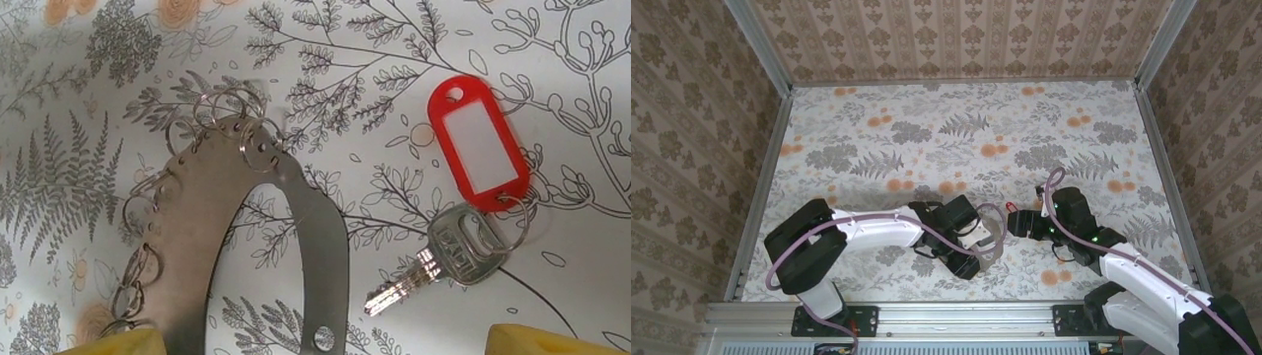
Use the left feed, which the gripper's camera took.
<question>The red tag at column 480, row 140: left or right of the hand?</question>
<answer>right</answer>
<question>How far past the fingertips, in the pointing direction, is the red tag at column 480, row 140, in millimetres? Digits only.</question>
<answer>73</answer>
